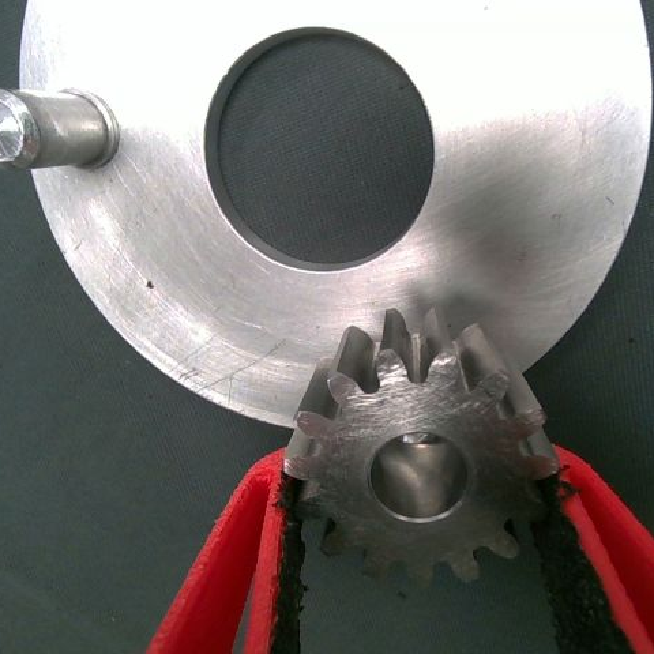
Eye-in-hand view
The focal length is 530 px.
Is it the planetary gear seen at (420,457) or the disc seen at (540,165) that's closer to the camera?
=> the planetary gear
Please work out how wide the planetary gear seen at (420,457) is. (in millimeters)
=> 38 millimeters
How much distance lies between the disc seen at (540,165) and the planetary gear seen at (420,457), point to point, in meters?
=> 0.066 meters
